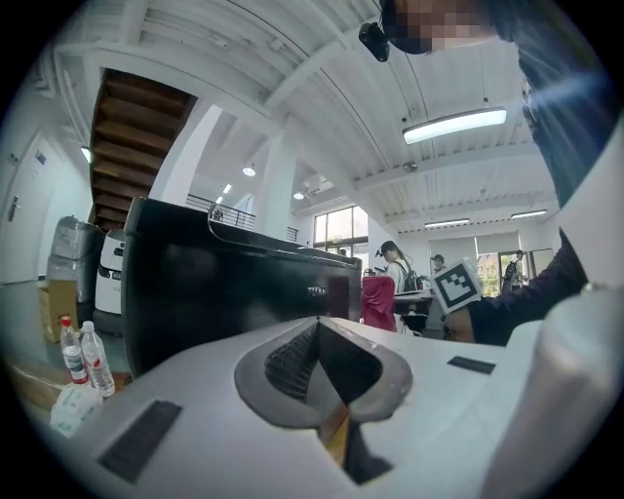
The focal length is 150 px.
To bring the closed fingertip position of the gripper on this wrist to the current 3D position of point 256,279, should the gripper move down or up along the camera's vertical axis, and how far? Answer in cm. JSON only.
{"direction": "up", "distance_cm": 2.0}

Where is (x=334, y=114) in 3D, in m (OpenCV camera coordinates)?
(0.231, -1.498, 1.342)

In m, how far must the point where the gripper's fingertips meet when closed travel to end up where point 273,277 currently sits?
0.07

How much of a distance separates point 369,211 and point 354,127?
196.1 cm

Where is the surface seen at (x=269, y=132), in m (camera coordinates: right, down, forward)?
(-0.497, -1.264, 1.359)

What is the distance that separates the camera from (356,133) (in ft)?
5.13

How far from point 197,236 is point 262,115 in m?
1.72

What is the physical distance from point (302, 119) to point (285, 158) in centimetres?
67.6

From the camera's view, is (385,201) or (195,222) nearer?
(195,222)

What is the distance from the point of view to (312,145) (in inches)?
66.12

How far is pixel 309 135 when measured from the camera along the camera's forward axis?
5.288 ft

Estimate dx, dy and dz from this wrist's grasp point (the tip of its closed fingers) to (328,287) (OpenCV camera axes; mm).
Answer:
(13, 13, 119)

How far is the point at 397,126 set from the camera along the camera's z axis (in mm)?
1341

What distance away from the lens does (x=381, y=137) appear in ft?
5.16

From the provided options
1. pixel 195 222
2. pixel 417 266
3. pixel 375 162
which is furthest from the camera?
pixel 417 266

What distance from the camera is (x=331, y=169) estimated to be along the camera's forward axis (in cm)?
201.5

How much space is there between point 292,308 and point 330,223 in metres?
7.28

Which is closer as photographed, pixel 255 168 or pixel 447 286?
pixel 447 286

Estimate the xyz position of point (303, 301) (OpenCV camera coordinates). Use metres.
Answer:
(-0.014, 0.072, 0.184)

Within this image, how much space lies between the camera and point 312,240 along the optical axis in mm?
7498

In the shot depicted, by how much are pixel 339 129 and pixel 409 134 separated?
0.83m

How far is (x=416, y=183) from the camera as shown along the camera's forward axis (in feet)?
7.71

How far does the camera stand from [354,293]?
0.31 metres

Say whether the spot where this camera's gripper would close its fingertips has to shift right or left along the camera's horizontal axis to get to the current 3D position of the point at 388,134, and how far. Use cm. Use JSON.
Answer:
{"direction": "right", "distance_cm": 92.6}

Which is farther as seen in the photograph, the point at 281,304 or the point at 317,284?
the point at 317,284

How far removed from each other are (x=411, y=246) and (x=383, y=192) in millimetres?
3171

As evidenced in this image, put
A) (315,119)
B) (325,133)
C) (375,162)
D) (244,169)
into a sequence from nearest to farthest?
1. (315,119)
2. (325,133)
3. (375,162)
4. (244,169)
